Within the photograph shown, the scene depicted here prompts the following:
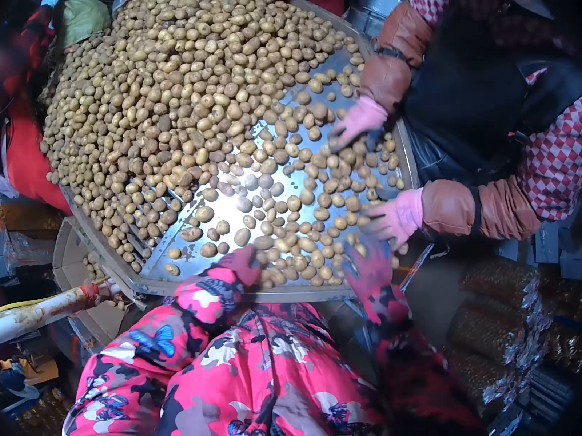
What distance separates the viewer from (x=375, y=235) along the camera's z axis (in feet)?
1.551

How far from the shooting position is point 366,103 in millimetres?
409

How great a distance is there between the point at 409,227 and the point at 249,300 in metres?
0.375

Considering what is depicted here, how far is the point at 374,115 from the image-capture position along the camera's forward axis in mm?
416

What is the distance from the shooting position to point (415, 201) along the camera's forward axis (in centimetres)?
41.2

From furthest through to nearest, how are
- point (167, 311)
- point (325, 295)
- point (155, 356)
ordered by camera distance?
point (325, 295)
point (167, 311)
point (155, 356)

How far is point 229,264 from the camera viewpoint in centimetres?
39.1

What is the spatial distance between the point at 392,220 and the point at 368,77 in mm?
302

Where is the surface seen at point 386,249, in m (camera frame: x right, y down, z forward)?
(0.215, 0.070, 0.468)

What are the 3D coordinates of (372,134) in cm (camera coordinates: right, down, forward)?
(18.3, -18.5, 44.9)

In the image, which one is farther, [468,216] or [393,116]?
[393,116]

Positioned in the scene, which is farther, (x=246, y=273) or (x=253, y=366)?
(x=246, y=273)

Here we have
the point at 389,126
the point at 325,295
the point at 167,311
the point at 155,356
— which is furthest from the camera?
the point at 389,126

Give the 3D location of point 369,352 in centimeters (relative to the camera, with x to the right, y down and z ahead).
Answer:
(15.5, 25.9, 35.8)

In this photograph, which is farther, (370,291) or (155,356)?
(370,291)

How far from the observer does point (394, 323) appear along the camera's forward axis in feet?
1.140

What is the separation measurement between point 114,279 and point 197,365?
383 millimetres

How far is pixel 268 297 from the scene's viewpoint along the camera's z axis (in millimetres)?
457

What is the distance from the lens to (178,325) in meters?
0.261

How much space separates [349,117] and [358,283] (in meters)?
0.353

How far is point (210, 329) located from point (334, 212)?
1.192ft

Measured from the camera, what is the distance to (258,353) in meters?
0.242

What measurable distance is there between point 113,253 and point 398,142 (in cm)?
77.9
